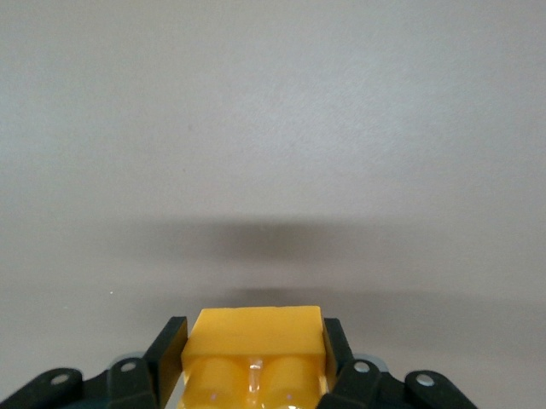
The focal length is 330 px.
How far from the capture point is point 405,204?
241 millimetres

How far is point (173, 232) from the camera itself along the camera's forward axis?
9.89 inches

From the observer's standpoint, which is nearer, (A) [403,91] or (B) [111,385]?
(B) [111,385]

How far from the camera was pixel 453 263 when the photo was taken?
24.3 centimetres

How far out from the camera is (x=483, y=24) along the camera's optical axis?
0.23 meters

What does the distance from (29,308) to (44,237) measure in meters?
0.06

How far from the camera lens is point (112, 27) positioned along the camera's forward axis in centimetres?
23.7

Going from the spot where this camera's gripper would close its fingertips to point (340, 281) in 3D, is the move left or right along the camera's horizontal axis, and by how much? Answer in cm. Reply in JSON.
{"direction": "right", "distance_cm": 5.9}

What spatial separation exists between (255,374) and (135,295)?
161 mm

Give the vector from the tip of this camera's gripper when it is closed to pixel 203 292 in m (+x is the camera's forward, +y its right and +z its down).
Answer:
(0.091, -0.045, 0.003)

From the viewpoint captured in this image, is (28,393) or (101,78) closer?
(28,393)

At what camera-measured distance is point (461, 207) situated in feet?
0.78

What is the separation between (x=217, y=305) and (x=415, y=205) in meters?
0.17

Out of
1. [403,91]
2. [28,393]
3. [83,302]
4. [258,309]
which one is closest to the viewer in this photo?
[28,393]

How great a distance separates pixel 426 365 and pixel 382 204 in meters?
0.13

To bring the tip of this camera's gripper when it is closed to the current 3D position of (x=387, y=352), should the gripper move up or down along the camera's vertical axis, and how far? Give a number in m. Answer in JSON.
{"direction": "down", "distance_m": 0.049}

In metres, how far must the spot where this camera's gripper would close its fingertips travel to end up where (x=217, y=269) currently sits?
0.10

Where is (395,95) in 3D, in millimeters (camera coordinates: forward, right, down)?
(233, 85, -80)

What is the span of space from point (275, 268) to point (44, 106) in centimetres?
21.2

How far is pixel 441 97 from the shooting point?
232 millimetres

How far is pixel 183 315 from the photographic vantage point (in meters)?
0.26

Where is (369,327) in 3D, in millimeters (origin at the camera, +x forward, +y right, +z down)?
(252, 72, 91)

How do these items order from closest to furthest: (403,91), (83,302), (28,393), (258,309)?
(28,393) < (258,309) < (403,91) < (83,302)

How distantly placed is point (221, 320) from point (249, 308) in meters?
0.02

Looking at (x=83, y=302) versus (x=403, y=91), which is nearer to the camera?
(x=403, y=91)

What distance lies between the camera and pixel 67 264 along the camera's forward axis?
10.14 inches

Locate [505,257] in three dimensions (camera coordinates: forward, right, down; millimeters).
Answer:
(241, 169, 36)
